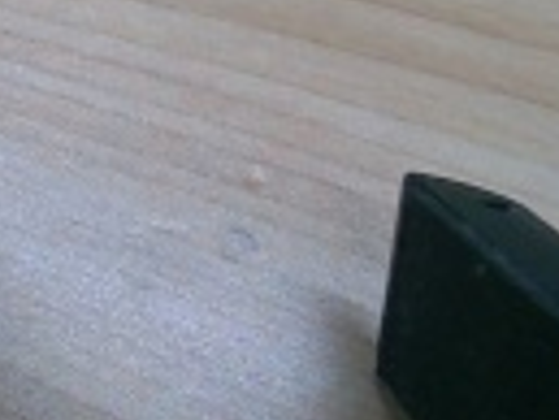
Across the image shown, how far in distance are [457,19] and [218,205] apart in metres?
0.048

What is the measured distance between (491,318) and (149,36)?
2.73 inches

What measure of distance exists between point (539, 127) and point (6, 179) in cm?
7.2

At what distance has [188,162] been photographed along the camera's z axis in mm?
124

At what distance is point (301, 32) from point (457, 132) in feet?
0.083

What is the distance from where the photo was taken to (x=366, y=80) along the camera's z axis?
0.136 metres

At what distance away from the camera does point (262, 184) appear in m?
0.125

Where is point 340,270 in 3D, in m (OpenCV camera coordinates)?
(0.007, 0.008, 0.121)

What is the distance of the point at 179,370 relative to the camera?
0.361ft

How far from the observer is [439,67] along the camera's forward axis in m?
0.139

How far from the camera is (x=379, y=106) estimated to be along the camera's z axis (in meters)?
0.134

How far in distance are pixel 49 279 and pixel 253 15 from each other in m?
0.051

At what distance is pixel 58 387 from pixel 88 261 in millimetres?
16

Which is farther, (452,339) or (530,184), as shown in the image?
(530,184)

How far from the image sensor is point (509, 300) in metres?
0.080

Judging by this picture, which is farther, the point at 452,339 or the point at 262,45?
the point at 262,45

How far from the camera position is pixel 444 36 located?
143 millimetres

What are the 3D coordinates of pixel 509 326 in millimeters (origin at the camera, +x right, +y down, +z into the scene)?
(17, 9, 80)

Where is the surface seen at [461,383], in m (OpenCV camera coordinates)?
(0.015, 0.015, 0.087)

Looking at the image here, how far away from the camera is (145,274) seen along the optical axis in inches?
4.52
